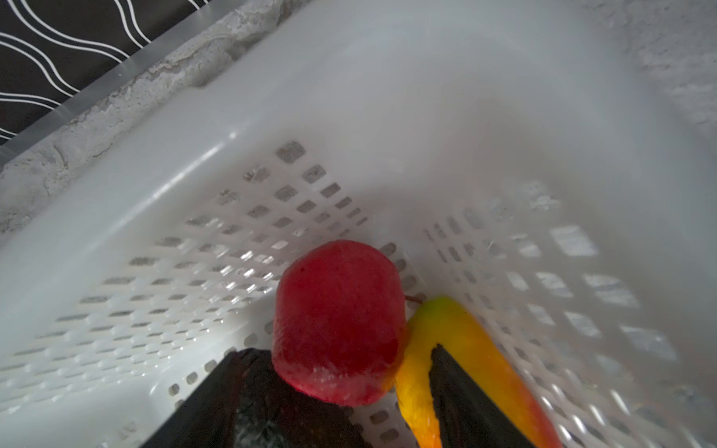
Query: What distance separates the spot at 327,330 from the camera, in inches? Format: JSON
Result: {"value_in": 3.7}
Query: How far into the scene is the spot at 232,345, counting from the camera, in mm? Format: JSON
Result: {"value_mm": 158}
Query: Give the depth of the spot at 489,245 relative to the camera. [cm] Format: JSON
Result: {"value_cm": 8.6}
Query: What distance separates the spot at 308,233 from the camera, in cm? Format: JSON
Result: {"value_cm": 11.8}
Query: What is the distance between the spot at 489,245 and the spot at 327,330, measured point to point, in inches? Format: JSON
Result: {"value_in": 2.3}
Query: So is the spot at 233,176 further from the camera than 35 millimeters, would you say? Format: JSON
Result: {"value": true}
